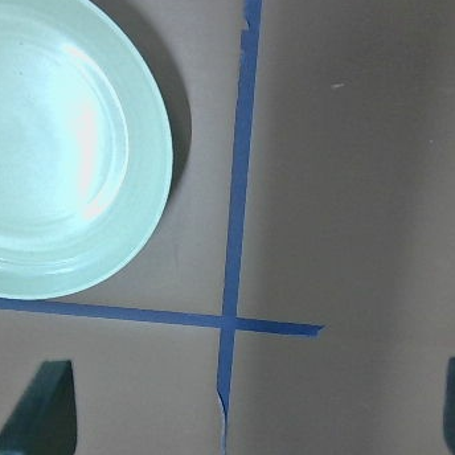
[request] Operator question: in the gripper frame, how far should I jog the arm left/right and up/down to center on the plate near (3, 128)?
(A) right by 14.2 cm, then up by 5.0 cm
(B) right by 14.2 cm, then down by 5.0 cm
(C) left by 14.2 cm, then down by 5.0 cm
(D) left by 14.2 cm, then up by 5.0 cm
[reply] D
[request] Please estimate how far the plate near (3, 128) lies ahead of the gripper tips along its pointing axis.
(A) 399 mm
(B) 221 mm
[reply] B
